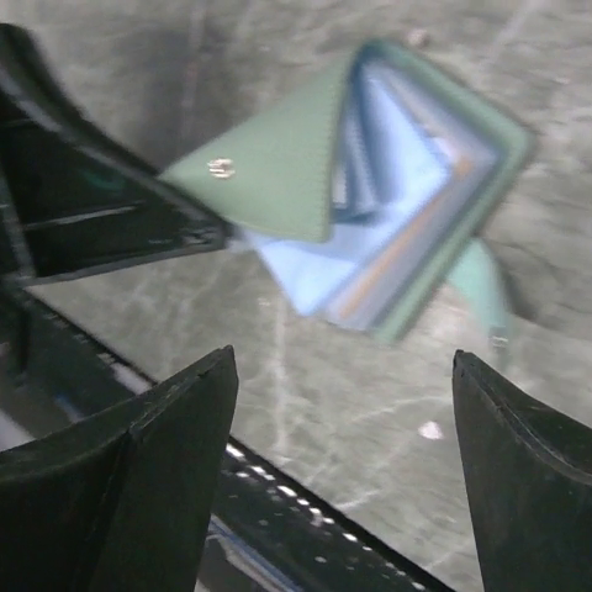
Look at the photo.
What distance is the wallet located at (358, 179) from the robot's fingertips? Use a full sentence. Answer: The Euclidean distance from the gripper fingertips to the wallet located at (358, 179) is 3.0 in.
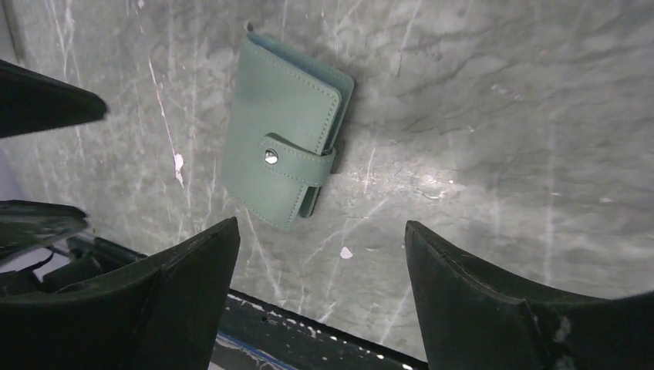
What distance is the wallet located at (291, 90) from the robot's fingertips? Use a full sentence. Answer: The Euclidean distance from the gripper fingertips to the wallet located at (291, 90) is 3.2 in.
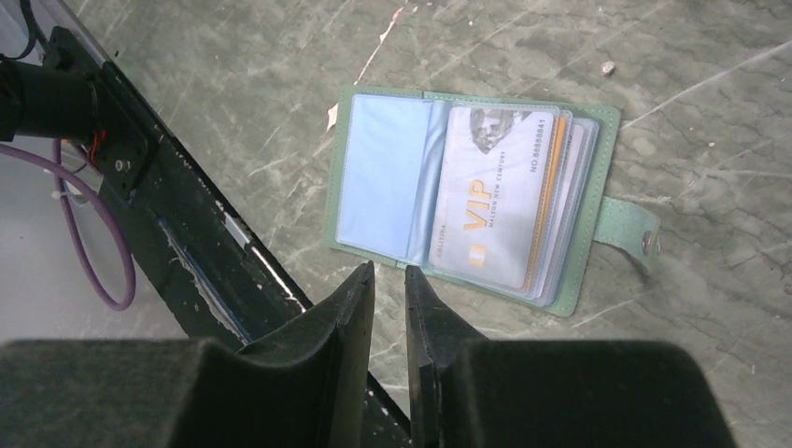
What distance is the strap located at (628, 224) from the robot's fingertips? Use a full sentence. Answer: The Euclidean distance from the gripper fingertips to the strap located at (628, 224) is 4.7 in.
